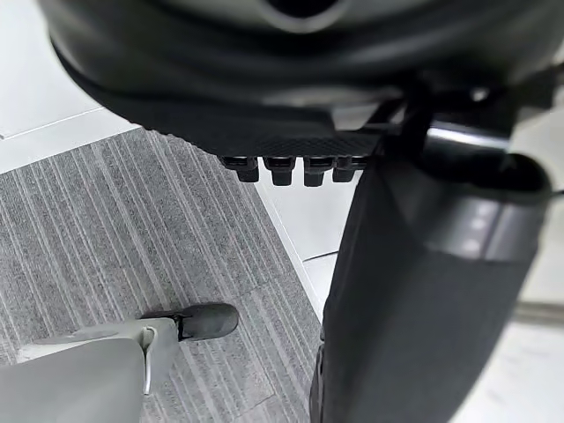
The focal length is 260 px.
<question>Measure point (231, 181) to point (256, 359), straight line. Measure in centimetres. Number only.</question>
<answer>39.8</answer>
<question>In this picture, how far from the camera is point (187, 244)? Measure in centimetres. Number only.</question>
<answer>57.3</answer>
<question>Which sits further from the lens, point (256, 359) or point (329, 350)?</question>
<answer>point (256, 359)</answer>
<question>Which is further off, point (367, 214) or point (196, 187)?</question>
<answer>point (196, 187)</answer>
